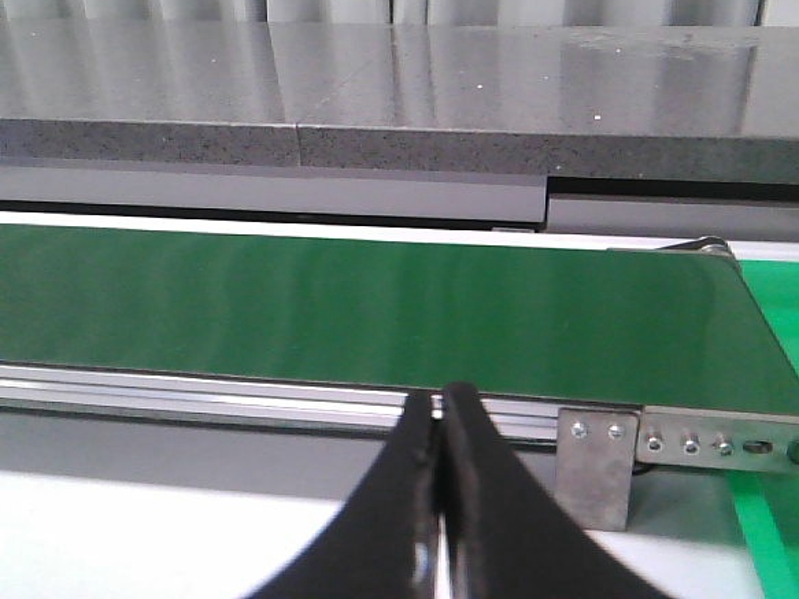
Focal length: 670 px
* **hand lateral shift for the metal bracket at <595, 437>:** 6.7 centimeters to the right
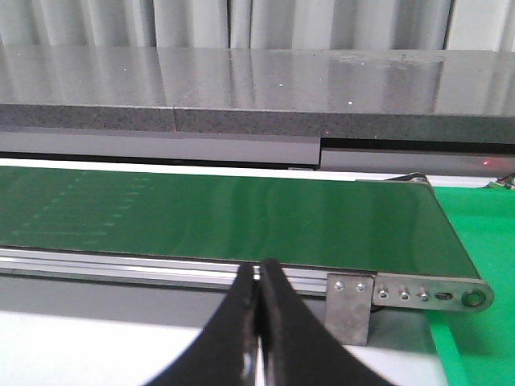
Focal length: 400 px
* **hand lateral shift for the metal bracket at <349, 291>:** 6.7 centimeters to the right
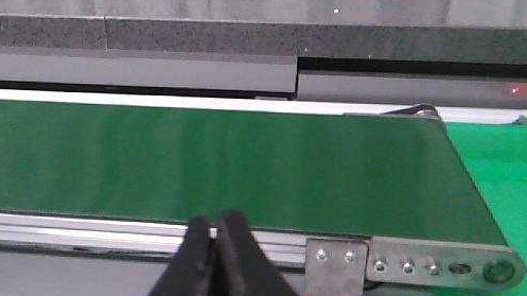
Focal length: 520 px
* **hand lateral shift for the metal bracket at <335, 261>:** 6.7 centimeters to the right
